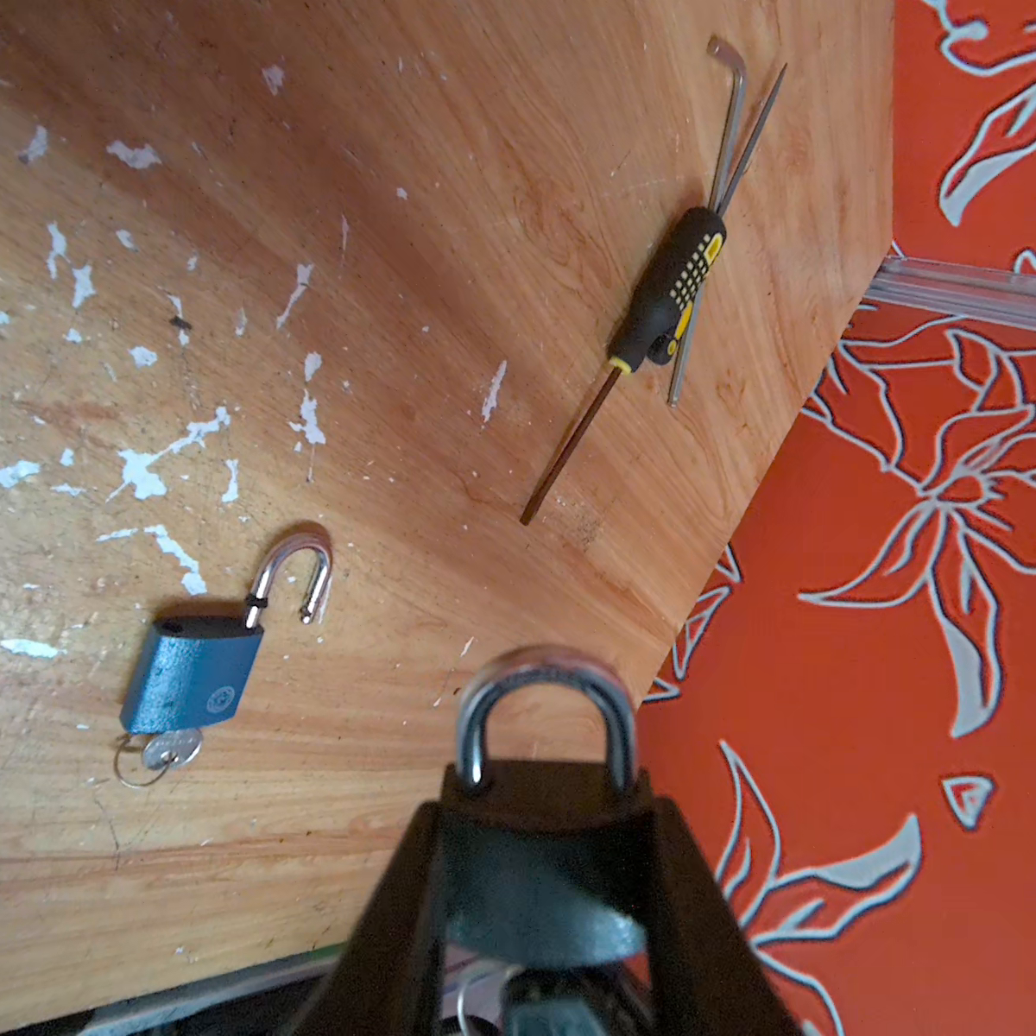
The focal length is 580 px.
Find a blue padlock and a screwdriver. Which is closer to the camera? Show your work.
Blue padlock: pixel (195, 663), depth ≈ 20.3 cm
Screwdriver: pixel (667, 289), depth ≈ 31.7 cm
Depths: 20.3 < 31.7
Closer: blue padlock
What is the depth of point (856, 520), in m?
0.61
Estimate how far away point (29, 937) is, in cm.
21.0
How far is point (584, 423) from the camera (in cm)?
32.9
